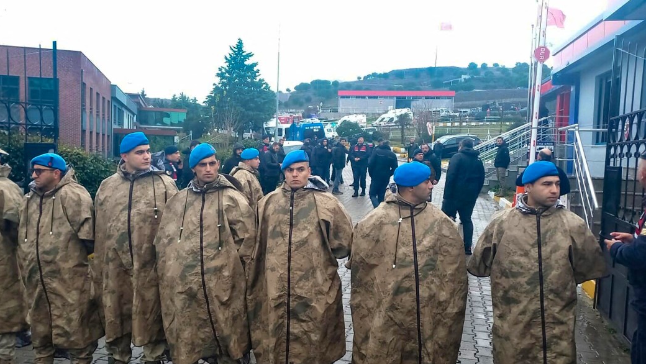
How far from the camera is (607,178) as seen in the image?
18.4 ft

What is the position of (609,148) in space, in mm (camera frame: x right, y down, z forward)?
(2964, -350, 5578)

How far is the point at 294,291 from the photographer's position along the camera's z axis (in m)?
3.82

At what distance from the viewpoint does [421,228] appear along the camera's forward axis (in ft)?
12.1

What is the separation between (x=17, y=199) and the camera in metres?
4.67

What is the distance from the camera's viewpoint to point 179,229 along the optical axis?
4033mm

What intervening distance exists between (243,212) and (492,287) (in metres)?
1.88

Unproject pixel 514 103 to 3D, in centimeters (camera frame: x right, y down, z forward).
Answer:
(2369, -976, 6664)

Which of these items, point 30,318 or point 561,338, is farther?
point 30,318

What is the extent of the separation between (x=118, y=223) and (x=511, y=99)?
71.2 metres

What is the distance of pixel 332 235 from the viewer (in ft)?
13.0

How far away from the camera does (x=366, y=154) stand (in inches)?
617

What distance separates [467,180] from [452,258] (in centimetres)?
465

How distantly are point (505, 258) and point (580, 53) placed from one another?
35.4ft

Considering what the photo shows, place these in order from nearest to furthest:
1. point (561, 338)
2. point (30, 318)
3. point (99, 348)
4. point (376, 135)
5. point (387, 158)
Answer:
point (561, 338) → point (30, 318) → point (99, 348) → point (387, 158) → point (376, 135)

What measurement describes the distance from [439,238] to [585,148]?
10518 mm

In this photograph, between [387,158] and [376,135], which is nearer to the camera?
[387,158]

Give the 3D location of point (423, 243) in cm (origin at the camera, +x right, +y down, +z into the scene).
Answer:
(68, 42, 365)

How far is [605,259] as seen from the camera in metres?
3.64

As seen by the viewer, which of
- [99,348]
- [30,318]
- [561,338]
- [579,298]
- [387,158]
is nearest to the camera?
[561,338]

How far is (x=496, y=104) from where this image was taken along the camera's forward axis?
64.2m

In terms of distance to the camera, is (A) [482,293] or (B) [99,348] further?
(A) [482,293]

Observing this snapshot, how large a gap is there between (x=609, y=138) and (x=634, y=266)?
9.41ft
